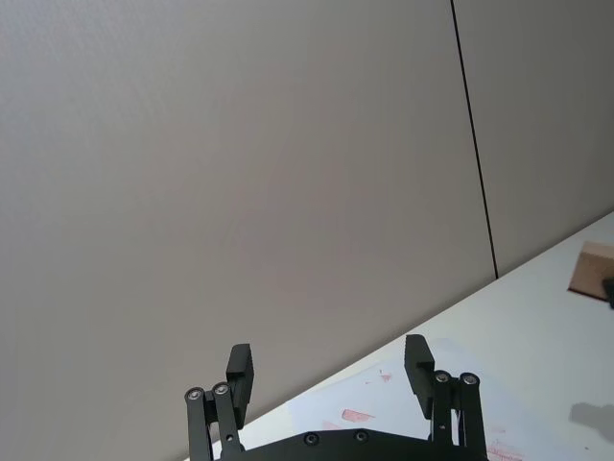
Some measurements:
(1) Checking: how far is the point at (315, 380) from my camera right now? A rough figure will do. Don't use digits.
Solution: Forty-two centimetres
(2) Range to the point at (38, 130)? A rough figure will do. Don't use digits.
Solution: Twenty-nine centimetres
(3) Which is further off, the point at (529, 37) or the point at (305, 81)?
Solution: The point at (529, 37)
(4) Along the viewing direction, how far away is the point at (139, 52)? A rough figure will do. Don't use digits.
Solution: Thirty-one centimetres
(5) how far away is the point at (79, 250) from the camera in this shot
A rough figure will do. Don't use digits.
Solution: Thirty-one centimetres
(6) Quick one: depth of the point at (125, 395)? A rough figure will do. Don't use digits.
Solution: Thirty-four centimetres
